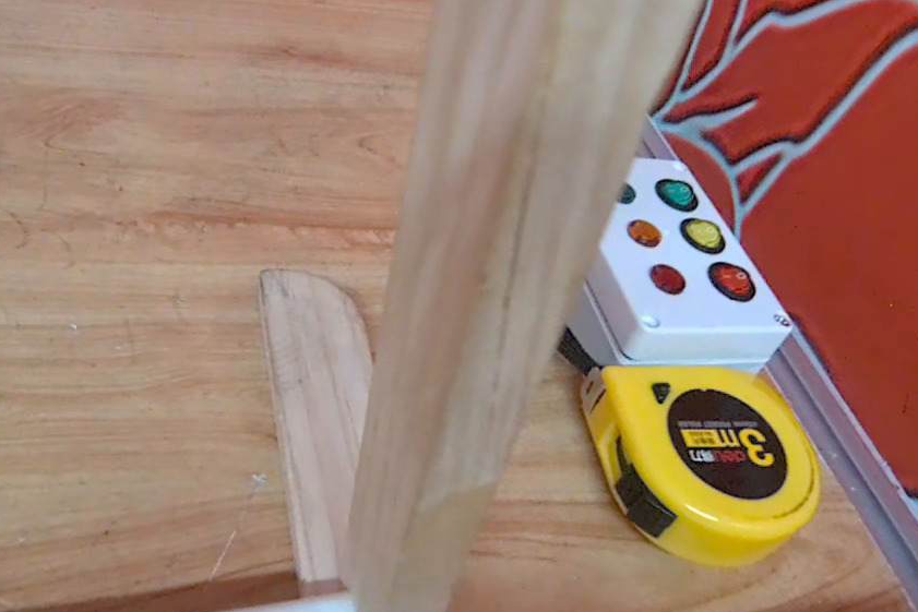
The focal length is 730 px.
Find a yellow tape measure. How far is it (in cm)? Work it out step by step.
Position in the image: (699, 439)
Edge pixels: (701, 368), (701, 563)
Apparent size = 563 - 368 = 195 px
Real size ≈ 5.5 cm
Depth = focal length × real size / apparent size = 730 × 5.5 / 195 = 20.6 cm
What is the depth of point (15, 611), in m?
0.168
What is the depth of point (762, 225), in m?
0.384
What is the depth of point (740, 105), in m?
0.393
